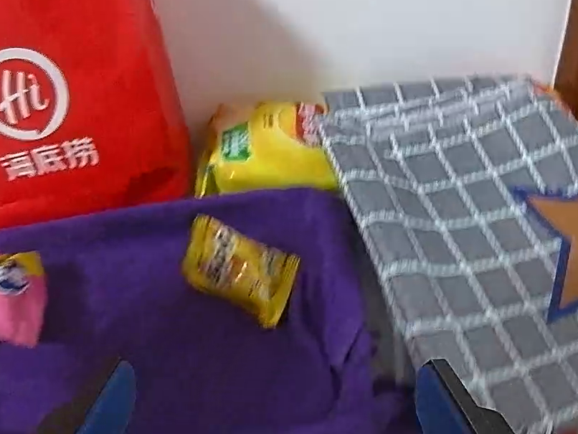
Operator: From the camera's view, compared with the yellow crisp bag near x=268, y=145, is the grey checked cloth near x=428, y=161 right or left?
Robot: Right.
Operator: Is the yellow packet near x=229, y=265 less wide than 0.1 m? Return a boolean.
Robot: True
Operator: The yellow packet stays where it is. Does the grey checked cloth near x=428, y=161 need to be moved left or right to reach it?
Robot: Left.
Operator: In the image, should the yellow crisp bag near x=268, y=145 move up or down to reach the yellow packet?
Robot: Down.
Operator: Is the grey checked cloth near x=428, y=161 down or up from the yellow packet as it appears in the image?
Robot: Up.
